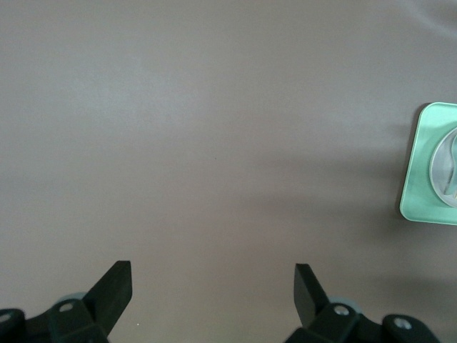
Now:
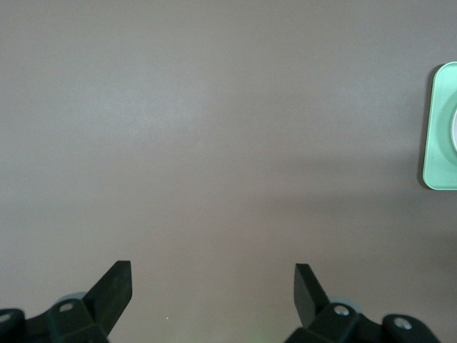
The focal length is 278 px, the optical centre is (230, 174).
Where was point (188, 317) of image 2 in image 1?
[159, 325]
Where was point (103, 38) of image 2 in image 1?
[98, 35]
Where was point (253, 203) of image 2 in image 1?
[235, 217]
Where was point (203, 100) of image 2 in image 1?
[196, 110]
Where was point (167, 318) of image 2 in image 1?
[137, 324]
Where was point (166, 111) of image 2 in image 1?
[157, 116]
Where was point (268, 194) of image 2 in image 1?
[251, 209]
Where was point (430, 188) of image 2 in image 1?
[404, 218]
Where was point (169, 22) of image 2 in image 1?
[170, 27]
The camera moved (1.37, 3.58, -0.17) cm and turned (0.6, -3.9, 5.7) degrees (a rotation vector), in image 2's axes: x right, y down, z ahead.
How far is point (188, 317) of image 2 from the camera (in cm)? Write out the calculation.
In image 1: (159, 325)
Lens distortion: small
Corrected for the turn = (159, 325) rotated by (-0.6, 3.9, -5.7) degrees = (194, 332)
Disparity in y = 332 - 317 = 15 px
Pixels from centre = 332 - 174 = 158 px
Depth = (focal length × move down - pixels from centre × move ahead) / disparity = (278 × 3.58 - 158 × (-0.17)) / 15 = (995.24 - (-26.86)) / 15 = 1022.1 / 15 = 68.1 cm
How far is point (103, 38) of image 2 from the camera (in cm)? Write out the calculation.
In image 1: (98, 35)
Lens distortion: small
Corrected for the turn = (98, 35) rotated by (-0.6, 3.9, -5.7) degrees = (109, 55)
Disparity in y = 55 - 38 = 17 px
Pixels from centre = 55 - 174 = -119 px
Depth = (focal length × move down - pixels from centre × move ahead) / disparity = (278 × 3.58 - (-119) × (-0.17)) / 17 = (995.24 - 20.23) / 17 = 975.01 / 17 = 57.4 cm
